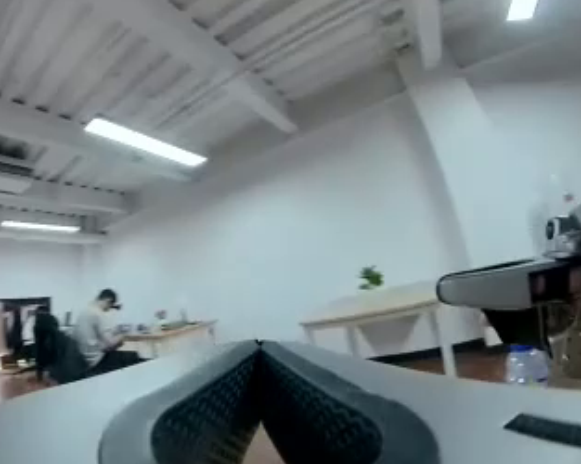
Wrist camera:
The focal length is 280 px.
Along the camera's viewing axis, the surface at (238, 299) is 3.310 m out.
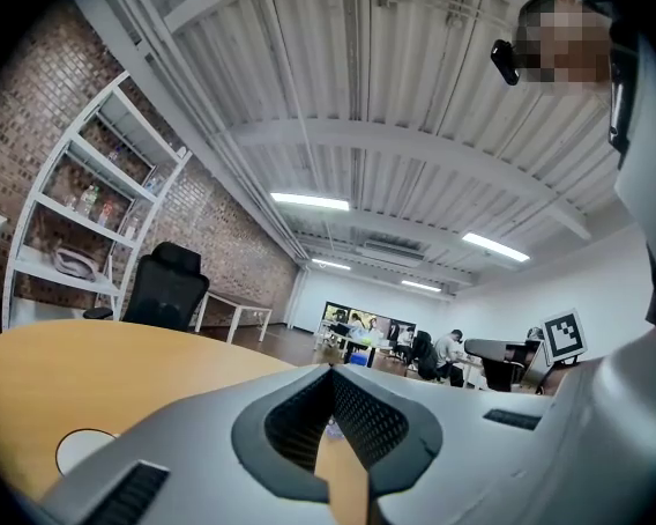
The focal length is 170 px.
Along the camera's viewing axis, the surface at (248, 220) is 3.269 m out.
